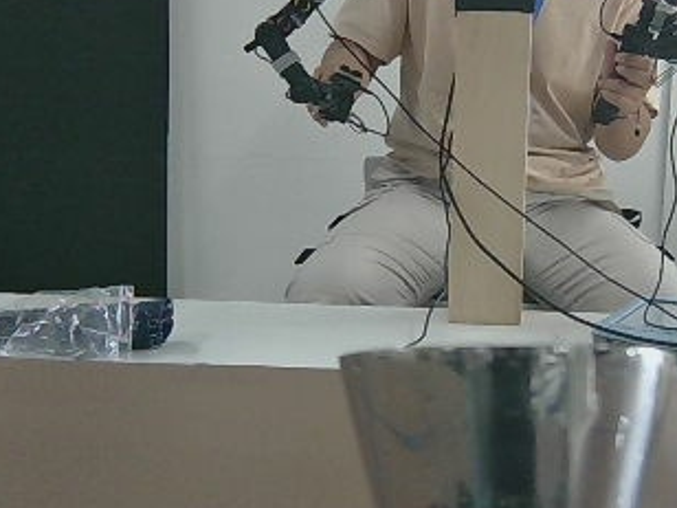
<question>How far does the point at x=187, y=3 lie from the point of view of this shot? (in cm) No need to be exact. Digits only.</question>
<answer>253</answer>
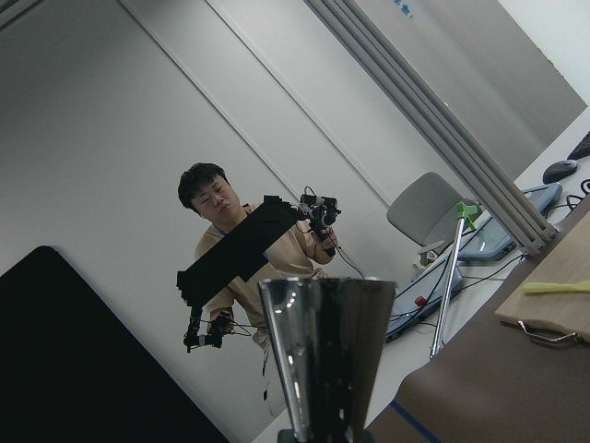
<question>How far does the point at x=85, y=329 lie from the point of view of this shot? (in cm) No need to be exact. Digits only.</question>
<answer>233</answer>
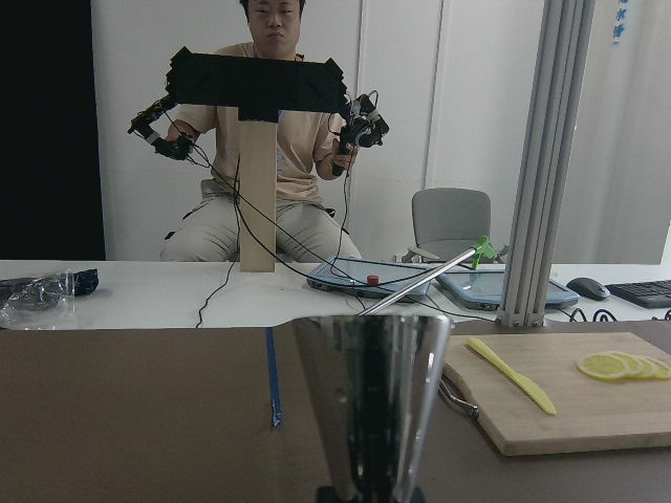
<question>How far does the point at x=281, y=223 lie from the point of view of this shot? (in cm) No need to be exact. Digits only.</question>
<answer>167</answer>
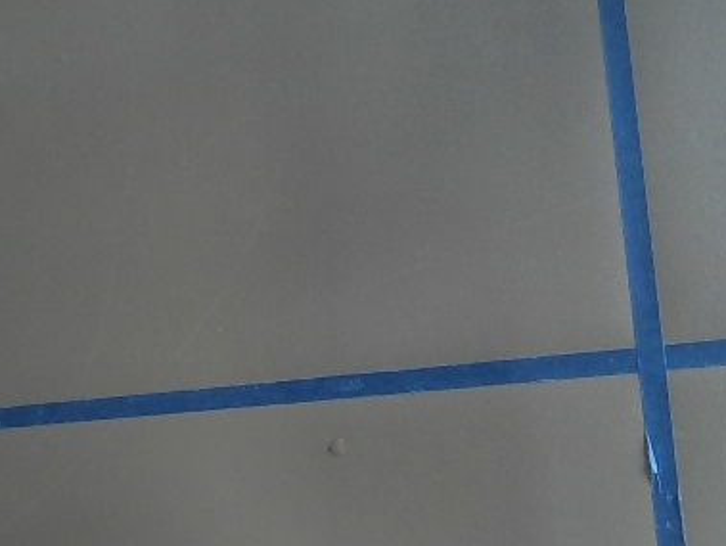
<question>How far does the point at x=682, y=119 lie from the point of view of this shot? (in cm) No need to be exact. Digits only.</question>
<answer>36</answer>
